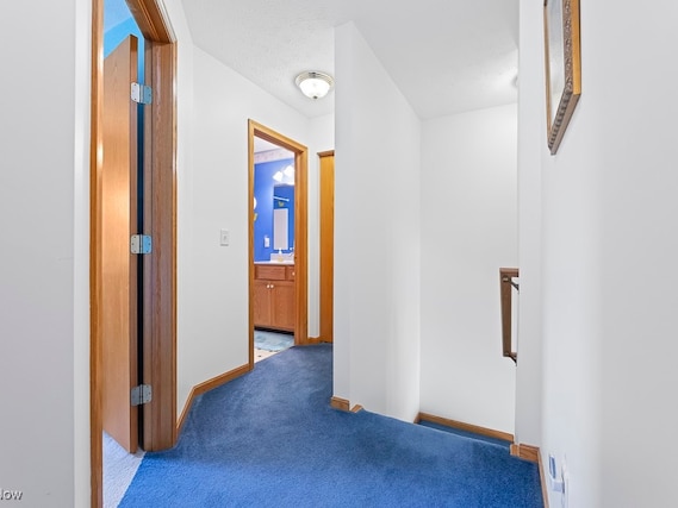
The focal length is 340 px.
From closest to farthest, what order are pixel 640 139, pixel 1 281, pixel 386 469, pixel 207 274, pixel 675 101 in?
pixel 675 101, pixel 640 139, pixel 1 281, pixel 386 469, pixel 207 274

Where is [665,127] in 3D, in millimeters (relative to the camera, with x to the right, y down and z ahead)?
(372, -144, 383)

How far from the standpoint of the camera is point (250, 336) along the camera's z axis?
2.88 meters

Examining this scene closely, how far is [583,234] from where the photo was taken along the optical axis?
2.48 ft

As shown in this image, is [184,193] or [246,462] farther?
[184,193]

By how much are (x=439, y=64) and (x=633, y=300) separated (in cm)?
269

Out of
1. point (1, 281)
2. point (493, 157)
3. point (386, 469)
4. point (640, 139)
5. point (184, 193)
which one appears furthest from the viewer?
point (493, 157)

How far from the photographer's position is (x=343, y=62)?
2149 mm

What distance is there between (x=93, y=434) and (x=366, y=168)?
194 centimetres

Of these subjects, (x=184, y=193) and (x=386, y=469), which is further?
(x=184, y=193)

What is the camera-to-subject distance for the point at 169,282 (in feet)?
5.47

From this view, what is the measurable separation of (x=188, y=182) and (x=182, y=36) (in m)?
0.86

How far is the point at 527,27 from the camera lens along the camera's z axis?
5.35ft

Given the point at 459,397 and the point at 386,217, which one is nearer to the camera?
the point at 386,217

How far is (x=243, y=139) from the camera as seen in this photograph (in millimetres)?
2814

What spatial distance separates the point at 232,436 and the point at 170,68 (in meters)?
1.96

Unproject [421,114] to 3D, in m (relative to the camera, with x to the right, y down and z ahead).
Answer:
(0.88, -1.49, 3.58)

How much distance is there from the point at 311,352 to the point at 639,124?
321 centimetres

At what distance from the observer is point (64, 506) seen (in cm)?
75

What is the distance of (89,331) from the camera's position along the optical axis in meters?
0.83

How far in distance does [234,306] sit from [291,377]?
742 millimetres

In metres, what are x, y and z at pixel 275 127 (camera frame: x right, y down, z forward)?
(-0.60, -1.21, 3.20)

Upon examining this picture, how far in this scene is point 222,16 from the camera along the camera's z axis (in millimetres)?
2094
